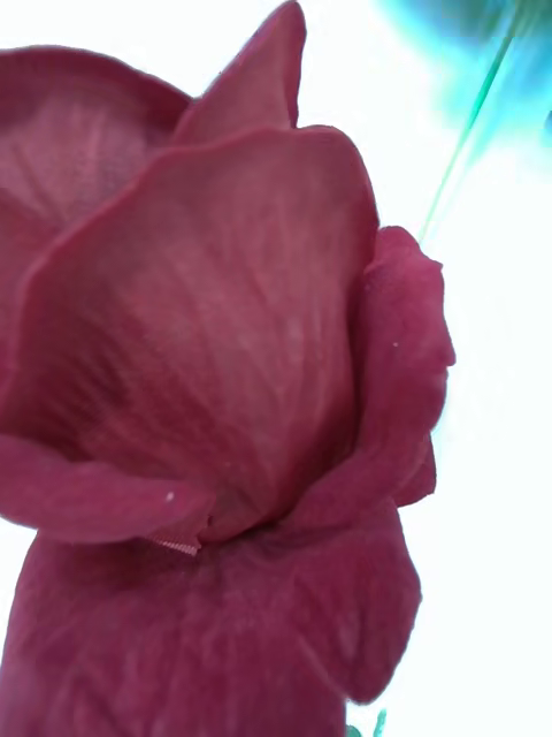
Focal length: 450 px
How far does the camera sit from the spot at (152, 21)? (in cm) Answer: About 25.0cm.
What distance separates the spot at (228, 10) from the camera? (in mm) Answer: About 254mm.
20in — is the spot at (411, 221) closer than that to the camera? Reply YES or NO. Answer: YES.
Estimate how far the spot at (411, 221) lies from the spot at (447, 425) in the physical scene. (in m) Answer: About 0.117m.
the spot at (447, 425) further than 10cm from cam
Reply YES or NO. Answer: YES.
